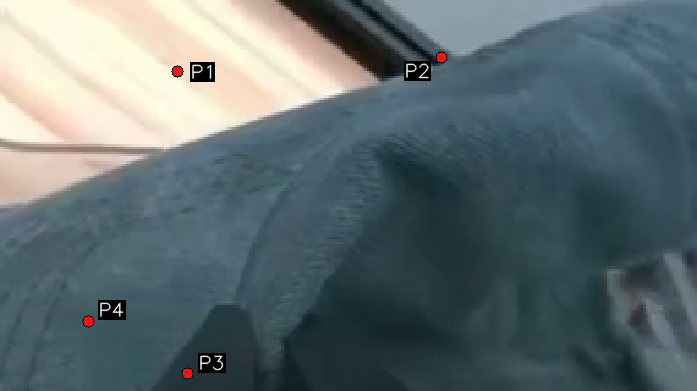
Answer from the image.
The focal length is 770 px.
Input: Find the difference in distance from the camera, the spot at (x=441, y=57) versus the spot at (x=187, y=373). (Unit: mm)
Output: 309 mm
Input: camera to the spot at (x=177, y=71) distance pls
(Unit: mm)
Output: 328 mm
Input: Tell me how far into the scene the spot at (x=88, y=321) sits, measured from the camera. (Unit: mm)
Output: 116 mm
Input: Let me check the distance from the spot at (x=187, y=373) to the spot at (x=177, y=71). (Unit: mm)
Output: 266 mm
